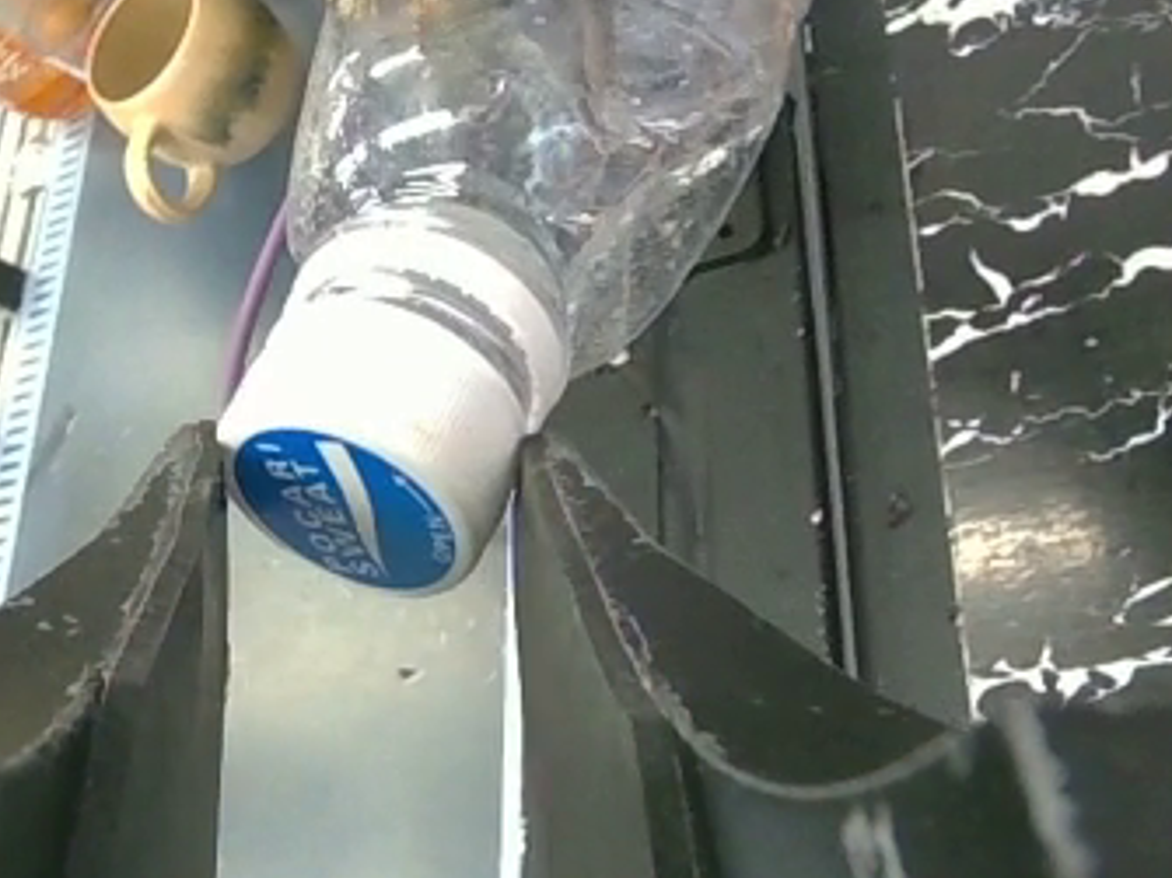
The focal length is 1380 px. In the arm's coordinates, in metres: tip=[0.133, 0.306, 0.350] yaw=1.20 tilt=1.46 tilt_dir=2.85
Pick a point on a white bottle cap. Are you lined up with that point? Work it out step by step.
White bottle cap: at (372, 428)
Spot straight below the gripper: (382, 445)
Gap right in the image ≈ 0.011 m
Gap up in the image ≈ -0.007 m
Image right, in the arm's axes = (cos(yaw), sin(yaw)) = (cos(1.20), sin(1.20)) = (0.362, 0.932)
Image up, in the arm's axes = (-sin(yaw), cos(yaw)) = (-0.932, 0.362)
Move = gap right × image right + gap up × image up = 0.011 × (0.362, 0.932) + (-0.007) × (-0.932, 0.362) = (0.011, 0.008) m
New position = tip + move = (0.133, 0.306) + (0.011, 0.008) = (0.144, 0.314) m
Length of the move = √(0.011² + 0.008²) = 0.014 m
Lined up (within 0.02 m)? 0.014 < 0.02, so yes
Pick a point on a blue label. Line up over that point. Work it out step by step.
Blue label: at (327, 498)
Spot straight below the gripper: (382, 445)
Gap right in the image ≈ 0.003 m
Gap up in the image ≈ -0.011 m
Image right, in the arm's axes = (cos(yaw), sin(yaw)) = (cos(1.20), sin(1.20)) = (0.362, 0.932)
Image up, in the arm's axes = (-sin(yaw), cos(yaw)) = (-0.932, 0.362)
Move = gap right × image right + gap up × image up = 0.003 × (0.362, 0.932) + (-0.011) × (-0.932, 0.362) = (0.011, -0.001) m
New position = tip + move = (0.133, 0.306) + (0.011, -0.001) = (0.144, 0.305) m
Length of the move = √(0.011² + (-0.001)²) = 0.011 m
Lined up before the move (within 0.02 m)? 0.011 < 0.02, so yes
